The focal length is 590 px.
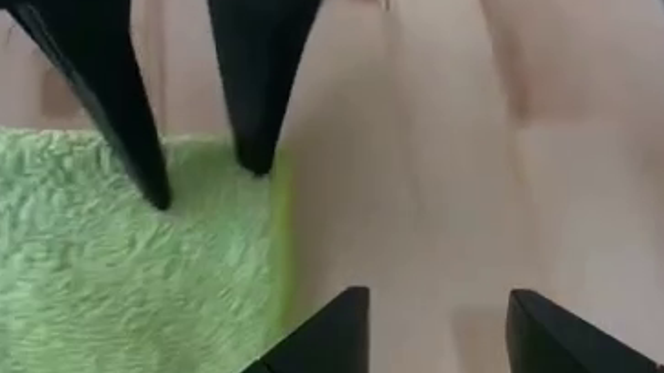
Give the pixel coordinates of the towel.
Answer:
(28, 273)

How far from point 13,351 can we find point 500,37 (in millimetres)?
191

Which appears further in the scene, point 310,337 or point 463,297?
point 463,297

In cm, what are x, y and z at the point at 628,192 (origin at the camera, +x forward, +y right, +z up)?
(20.5, 10.8, -0.2)

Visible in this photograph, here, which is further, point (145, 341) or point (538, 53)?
point (538, 53)

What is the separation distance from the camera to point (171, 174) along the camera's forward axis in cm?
18.6

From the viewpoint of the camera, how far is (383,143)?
201mm

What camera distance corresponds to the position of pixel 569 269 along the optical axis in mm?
190

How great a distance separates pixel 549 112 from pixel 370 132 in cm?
7.0

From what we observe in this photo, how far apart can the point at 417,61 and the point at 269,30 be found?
0.09 metres

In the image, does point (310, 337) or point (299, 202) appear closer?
point (310, 337)

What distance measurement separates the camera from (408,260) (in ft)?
0.60

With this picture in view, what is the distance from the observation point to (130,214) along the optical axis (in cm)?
17.9

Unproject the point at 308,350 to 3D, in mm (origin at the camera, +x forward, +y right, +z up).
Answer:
(77, -3, -21)

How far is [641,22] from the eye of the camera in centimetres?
24.2

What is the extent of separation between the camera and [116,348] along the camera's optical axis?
162 millimetres

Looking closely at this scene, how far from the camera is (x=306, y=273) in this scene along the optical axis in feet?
0.59

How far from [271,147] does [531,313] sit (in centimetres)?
9.5
